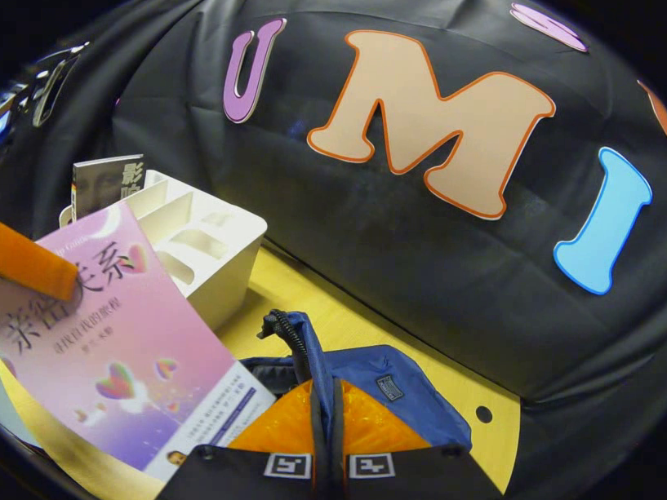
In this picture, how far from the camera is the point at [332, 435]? It's 77 millimetres away.
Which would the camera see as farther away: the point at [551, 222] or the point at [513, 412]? the point at [513, 412]
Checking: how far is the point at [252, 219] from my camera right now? Somewhere near 418 millimetres.
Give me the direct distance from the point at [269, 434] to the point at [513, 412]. Close to 752 millimetres.
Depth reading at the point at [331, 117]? It's 412 millimetres away.
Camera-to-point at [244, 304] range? That's 485 millimetres.
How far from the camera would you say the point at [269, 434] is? The depth is 76 millimetres.
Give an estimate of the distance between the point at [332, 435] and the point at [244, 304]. Approximately 446 millimetres.
